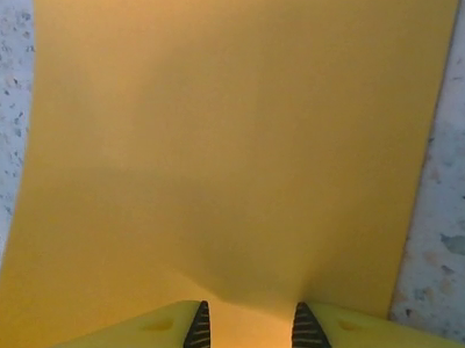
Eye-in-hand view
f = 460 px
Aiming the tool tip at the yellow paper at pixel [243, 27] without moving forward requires 0.2 centimeters left and 5.7 centimeters up.
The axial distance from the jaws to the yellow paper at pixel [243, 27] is 1.5 centimeters.
